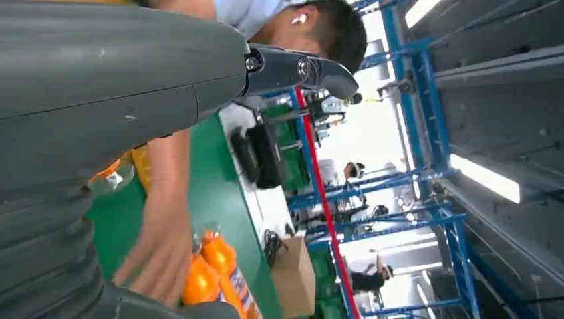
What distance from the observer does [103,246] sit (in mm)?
384

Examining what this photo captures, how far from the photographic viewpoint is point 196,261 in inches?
20.24

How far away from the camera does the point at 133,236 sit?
444mm

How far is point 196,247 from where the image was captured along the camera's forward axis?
53.3 centimetres

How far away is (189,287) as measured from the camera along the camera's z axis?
0.491 metres
